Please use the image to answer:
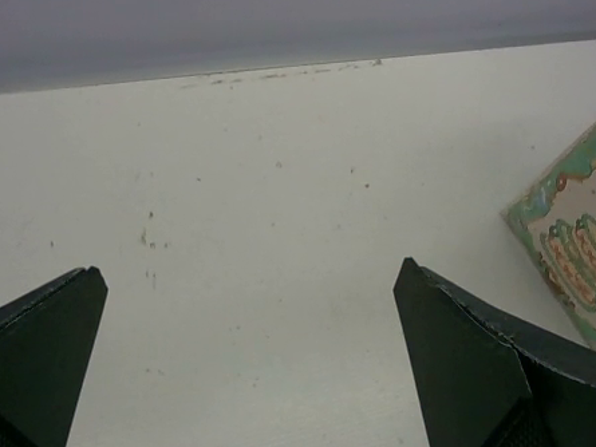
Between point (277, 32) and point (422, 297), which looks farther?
point (277, 32)

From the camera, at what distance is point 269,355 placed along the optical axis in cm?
51.5

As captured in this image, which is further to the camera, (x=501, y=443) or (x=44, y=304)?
(x=44, y=304)

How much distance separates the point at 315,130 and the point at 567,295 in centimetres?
34.6

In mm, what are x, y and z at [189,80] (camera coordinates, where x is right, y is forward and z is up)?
(-144, 680, 188)

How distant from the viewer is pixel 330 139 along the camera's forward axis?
66.4cm

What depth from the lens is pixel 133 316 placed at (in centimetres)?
51.2

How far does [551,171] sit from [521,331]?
518 millimetres

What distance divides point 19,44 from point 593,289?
70.5 cm

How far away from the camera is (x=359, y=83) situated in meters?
0.723

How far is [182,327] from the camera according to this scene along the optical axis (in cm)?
51.6

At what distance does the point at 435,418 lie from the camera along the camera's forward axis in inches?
4.56

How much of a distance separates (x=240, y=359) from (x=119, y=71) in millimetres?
414

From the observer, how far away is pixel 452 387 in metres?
0.103

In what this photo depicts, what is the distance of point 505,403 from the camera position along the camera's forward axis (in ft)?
0.260

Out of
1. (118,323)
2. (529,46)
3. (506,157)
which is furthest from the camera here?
(529,46)

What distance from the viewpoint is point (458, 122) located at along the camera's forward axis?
713 mm

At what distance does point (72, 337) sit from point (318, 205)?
0.493m

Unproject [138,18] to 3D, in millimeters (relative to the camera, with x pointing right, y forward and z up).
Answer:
(-197, 631, 254)

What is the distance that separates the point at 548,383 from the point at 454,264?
1.814 ft

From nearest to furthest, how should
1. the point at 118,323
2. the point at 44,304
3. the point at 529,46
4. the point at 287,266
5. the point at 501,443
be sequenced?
the point at 501,443, the point at 44,304, the point at 118,323, the point at 287,266, the point at 529,46

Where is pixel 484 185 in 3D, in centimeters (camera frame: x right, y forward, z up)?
(23.3, 66.4, 4.8)
